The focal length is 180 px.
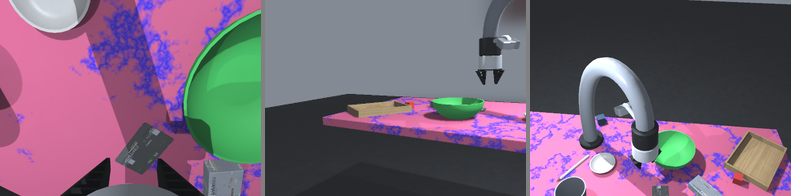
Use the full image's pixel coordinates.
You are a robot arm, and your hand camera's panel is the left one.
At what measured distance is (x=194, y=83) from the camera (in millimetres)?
212

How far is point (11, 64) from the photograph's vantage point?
23.4 centimetres

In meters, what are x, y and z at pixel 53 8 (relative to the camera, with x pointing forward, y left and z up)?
(0.202, 0.085, 0.099)

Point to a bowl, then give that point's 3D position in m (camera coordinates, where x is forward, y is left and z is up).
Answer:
[238,91], at (0.229, -0.139, 0.009)

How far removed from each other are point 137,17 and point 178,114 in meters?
0.137

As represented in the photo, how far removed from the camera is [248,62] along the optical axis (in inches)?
8.45

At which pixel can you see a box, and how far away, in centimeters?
[222,183], 26.3 centimeters

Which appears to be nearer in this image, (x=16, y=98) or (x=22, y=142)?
(x=16, y=98)

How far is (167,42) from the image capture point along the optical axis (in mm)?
214

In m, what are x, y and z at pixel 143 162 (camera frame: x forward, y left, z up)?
(0.285, -0.021, -0.102)

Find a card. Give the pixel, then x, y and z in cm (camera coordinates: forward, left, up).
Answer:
(143, 148), at (27.5, -2.1, -7.8)

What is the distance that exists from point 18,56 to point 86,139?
14.3cm

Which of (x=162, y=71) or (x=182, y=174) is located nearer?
(x=162, y=71)

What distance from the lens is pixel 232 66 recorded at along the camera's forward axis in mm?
217

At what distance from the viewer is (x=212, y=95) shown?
23.2 centimetres

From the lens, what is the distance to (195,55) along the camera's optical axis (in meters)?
0.218

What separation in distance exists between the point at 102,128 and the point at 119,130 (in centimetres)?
2.6

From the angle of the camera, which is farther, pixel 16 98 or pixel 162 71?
pixel 16 98

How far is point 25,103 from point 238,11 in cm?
29.2

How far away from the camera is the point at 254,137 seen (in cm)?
22.8
